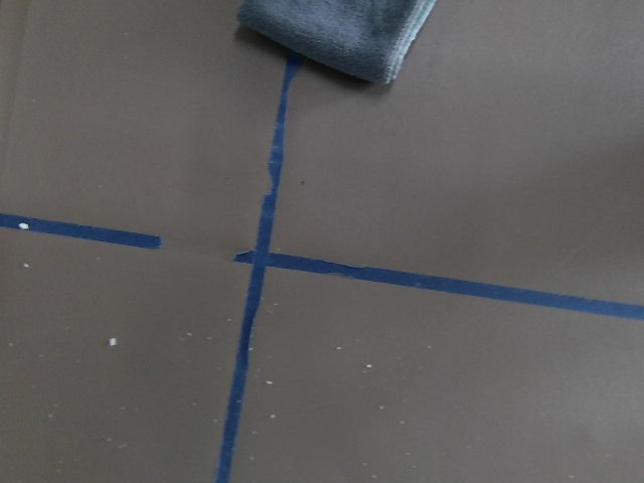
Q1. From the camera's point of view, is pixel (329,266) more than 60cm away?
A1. no

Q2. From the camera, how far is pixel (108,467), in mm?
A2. Approximately 328mm.

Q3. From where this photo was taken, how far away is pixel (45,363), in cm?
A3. Around 33.2cm.

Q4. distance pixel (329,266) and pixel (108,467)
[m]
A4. Approximately 0.212m.

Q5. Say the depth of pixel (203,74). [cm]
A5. That's 33.6cm.

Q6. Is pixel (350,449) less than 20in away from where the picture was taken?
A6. yes

